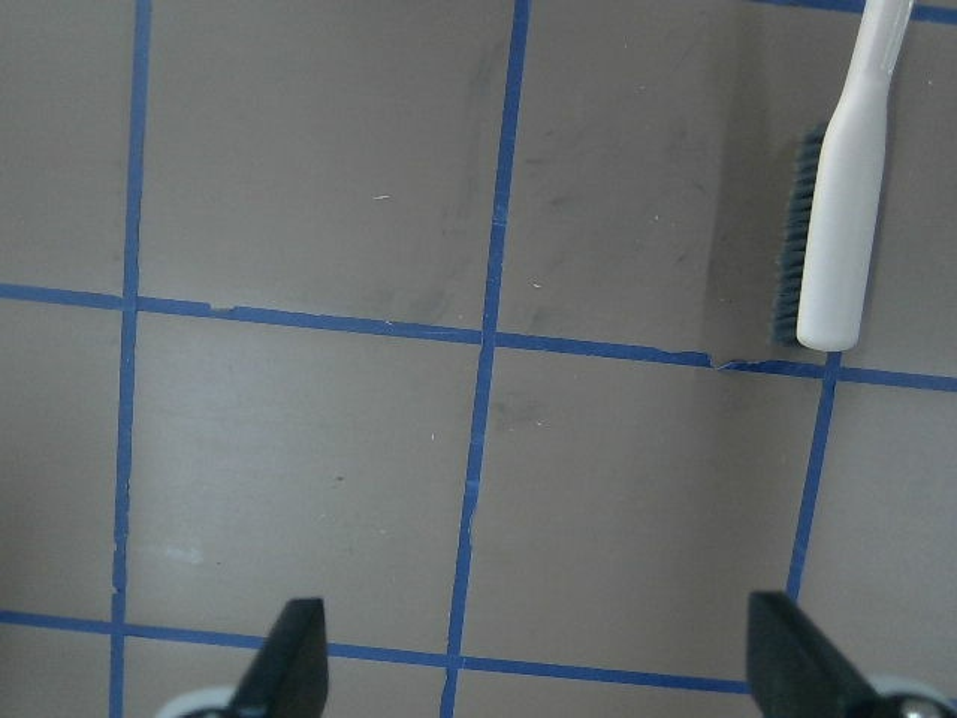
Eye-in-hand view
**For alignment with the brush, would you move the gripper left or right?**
Right, no doubt.

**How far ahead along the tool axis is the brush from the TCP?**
About 10.4 inches.

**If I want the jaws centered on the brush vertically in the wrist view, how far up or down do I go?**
Target offset 5.0 inches up.

